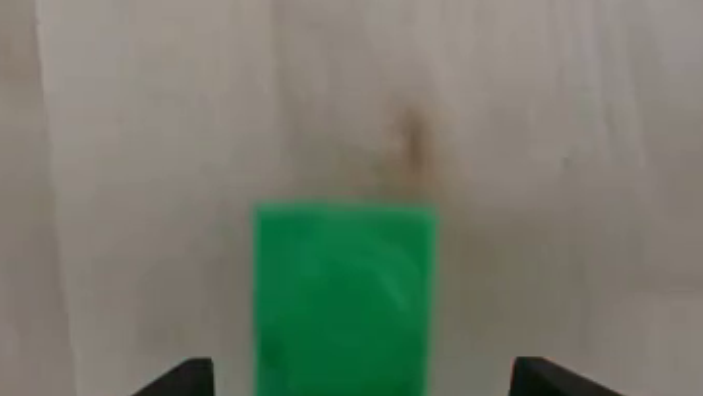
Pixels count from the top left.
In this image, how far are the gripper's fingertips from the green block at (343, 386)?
The green block at (343, 386) is 0.007 metres away.
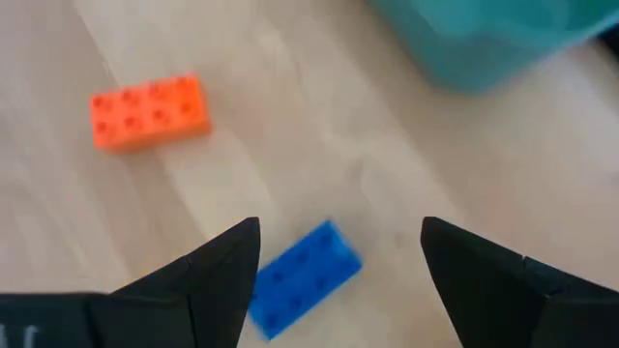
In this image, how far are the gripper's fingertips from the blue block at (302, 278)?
The blue block at (302, 278) is 0.066 metres away.
